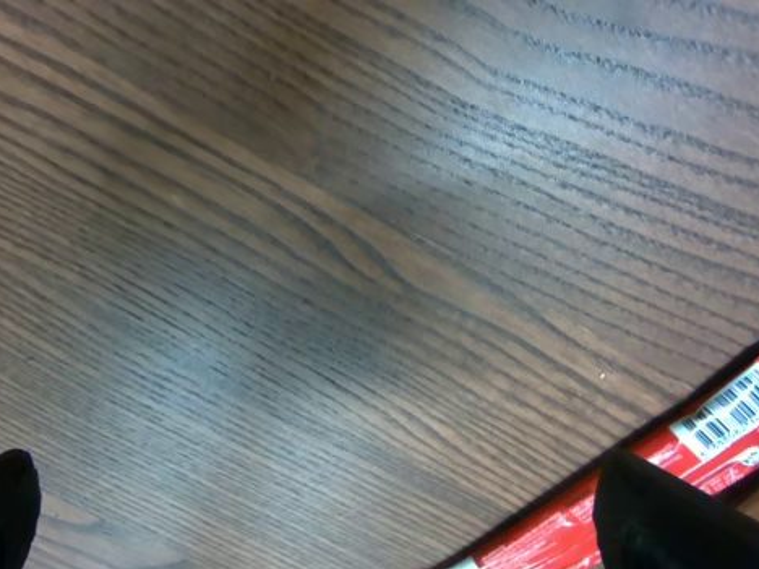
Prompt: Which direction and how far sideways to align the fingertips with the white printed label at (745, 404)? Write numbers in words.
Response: right: fourteen centimetres

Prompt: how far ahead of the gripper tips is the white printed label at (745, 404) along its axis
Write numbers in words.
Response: six centimetres

